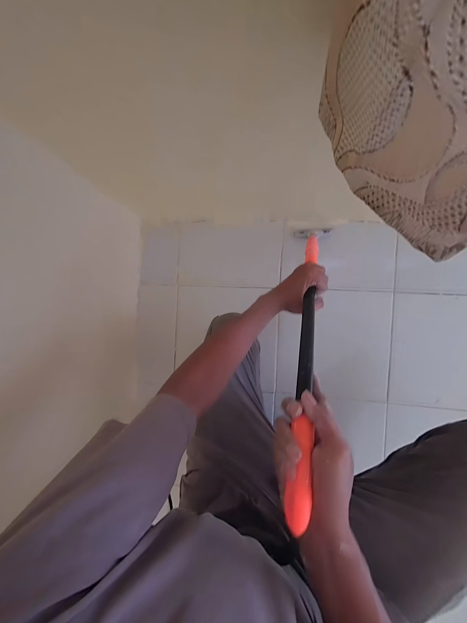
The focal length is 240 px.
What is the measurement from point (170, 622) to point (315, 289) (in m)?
0.459

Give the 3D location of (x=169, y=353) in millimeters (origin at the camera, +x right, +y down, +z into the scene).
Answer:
(-198, 130, 743)

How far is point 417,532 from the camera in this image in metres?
0.360

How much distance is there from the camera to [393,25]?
12.5cm

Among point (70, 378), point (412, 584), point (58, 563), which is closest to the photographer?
point (58, 563)

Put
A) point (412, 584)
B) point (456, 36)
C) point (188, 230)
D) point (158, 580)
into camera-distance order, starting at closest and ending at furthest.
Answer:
point (456, 36) < point (158, 580) < point (412, 584) < point (188, 230)

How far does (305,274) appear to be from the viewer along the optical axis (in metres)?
0.459

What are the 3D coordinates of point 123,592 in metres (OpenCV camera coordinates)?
(-0.077, 0.196, 0.168)

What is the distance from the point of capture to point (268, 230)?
71.8 centimetres

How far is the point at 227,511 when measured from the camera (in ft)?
1.342

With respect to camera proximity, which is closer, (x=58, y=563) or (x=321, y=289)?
(x=58, y=563)

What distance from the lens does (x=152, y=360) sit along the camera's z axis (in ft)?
2.395

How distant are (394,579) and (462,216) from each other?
498 millimetres

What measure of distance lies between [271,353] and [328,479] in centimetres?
47.4

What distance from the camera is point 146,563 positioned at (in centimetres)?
19.6

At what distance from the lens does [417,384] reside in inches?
32.79

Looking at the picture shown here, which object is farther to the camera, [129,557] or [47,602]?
[129,557]

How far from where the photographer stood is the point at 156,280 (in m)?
0.742

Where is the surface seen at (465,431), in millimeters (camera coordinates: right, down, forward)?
(382, 198, 398)

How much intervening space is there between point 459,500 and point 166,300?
0.735 meters

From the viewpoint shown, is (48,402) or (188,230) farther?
(188,230)

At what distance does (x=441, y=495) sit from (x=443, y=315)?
61.6 cm

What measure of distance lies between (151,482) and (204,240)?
0.630 m
